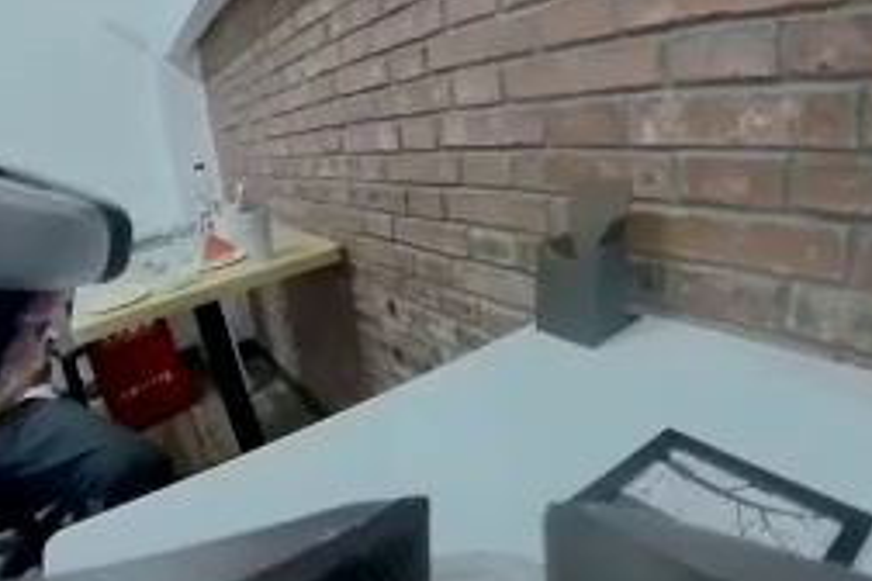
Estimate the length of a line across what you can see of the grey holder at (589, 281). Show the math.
Physical span ≈ 10.0 cm
Opposite edges: (537, 260), (634, 266)
Span in the image = sqrt((634 - 537)^2 + (266 - 260)^2) = 97 px
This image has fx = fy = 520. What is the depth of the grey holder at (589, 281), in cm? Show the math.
Depth = focal length * physical span / span in the image = 520 * 10.0 / 97 = 53.6 cm
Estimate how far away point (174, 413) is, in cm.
180.2
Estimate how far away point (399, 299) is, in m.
1.048
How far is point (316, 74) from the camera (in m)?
1.089
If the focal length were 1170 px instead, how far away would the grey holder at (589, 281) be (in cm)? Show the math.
Depth = focal length * physical span / span in the image = 1170 * 10.0 / 97 = 120.6 cm
